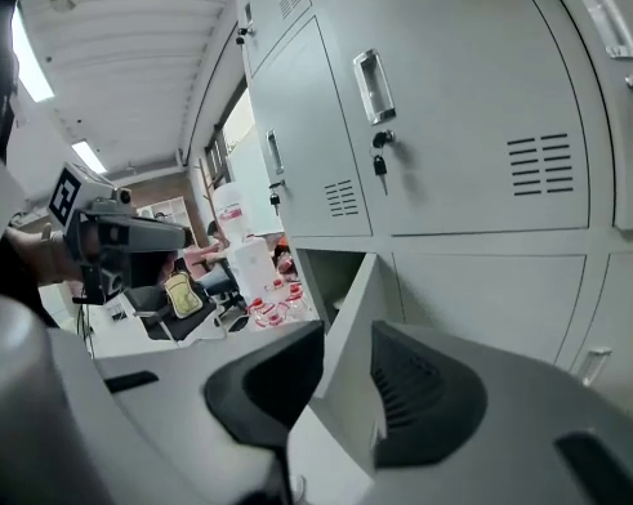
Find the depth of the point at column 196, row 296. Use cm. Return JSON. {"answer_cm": 156.6}
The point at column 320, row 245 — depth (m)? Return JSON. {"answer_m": 0.439}
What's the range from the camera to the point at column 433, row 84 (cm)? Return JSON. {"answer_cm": 15.0}
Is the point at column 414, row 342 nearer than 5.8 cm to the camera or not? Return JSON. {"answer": false}
